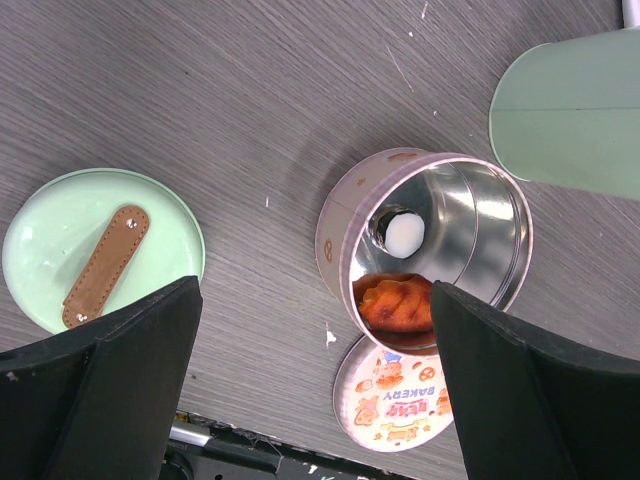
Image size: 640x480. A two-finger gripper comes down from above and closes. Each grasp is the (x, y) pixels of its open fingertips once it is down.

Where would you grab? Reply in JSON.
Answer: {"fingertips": [[63, 256], [142, 289]]}

